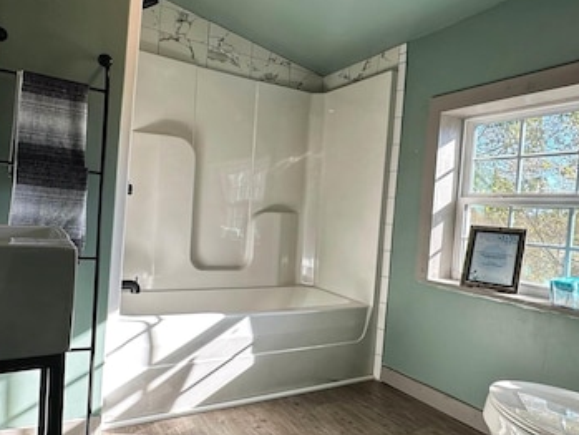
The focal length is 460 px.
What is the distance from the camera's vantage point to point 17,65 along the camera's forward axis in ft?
6.41

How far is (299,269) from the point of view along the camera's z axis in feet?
12.2

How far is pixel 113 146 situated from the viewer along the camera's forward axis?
2.13 metres

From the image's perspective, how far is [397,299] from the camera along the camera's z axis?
2.89m

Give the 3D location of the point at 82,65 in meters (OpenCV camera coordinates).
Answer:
(-0.91, -0.67, 2.06)

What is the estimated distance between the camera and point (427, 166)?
2685mm

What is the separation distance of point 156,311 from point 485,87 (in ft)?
8.03

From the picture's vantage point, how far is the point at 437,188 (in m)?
2.65

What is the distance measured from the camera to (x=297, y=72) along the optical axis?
3.73 meters

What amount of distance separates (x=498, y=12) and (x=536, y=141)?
0.70 m

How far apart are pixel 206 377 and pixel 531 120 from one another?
2.20 meters

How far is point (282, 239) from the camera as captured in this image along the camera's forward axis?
3.66 metres

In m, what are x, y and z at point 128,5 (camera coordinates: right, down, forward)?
(-0.73, -0.97, 2.13)

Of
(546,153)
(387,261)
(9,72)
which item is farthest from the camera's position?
(387,261)

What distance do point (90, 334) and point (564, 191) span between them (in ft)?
7.64

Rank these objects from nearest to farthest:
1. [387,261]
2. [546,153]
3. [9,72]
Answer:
[9,72] → [546,153] → [387,261]

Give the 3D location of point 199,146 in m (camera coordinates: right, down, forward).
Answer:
(-0.63, -0.50, 3.29)

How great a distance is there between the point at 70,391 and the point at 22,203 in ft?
2.94

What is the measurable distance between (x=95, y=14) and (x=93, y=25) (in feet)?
0.17

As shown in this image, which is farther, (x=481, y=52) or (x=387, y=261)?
(x=387, y=261)

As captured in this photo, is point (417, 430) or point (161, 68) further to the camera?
point (161, 68)

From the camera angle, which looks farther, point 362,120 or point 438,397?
point 362,120

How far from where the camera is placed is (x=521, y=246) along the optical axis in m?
2.29
